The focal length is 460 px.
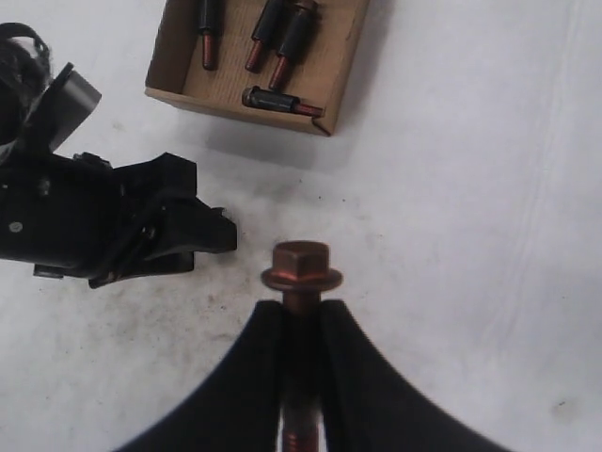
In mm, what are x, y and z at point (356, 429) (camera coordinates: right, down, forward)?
(8, 32, 65)

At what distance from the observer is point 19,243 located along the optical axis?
23.5 centimetres

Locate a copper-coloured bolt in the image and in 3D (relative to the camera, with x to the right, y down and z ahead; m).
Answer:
(301,273), at (0.000, 0.016, 0.106)

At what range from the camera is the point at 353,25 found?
0.32m

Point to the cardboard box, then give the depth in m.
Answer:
(184, 88), 0.408 m

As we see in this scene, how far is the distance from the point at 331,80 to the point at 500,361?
0.23m

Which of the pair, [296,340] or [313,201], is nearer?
[296,340]

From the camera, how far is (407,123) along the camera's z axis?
332 mm

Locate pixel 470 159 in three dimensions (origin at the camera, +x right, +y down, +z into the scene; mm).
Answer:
(114, -30, 312)

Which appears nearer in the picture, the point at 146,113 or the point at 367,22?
the point at 367,22

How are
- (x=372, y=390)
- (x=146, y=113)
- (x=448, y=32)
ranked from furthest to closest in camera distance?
(x=146, y=113) → (x=448, y=32) → (x=372, y=390)

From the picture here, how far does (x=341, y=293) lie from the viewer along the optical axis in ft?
1.08

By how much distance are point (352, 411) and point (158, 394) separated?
343mm

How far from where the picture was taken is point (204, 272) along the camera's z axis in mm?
371

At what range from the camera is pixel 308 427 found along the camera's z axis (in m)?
0.11

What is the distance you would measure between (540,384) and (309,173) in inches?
8.00

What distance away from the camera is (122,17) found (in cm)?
45.1

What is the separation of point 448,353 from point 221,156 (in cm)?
22.7

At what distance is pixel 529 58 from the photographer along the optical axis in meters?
0.31
